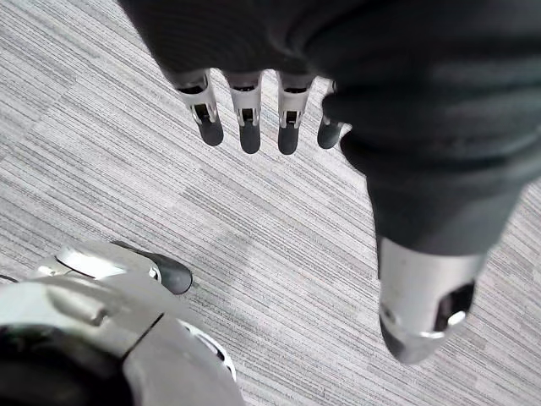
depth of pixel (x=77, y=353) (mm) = 108
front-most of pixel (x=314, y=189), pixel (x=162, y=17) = pixel (x=162, y=17)
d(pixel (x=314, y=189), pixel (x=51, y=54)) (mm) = 604
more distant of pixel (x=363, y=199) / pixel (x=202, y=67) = pixel (x=363, y=199)
